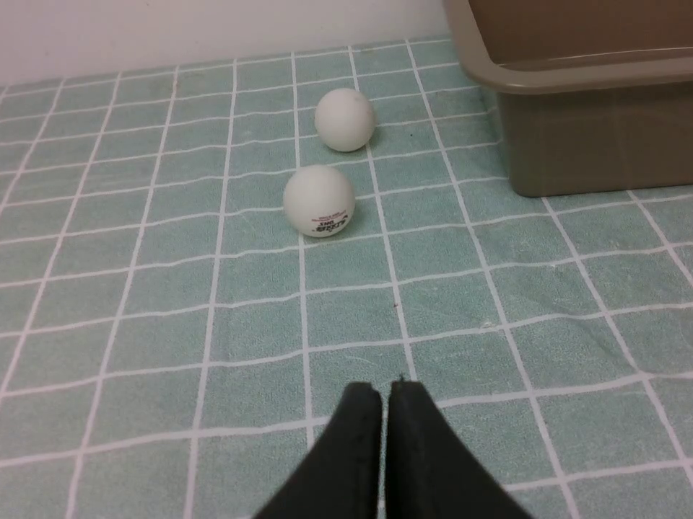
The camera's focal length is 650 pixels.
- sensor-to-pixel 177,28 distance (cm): 52.9
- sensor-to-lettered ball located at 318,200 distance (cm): 34.6
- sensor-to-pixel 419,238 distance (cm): 35.7
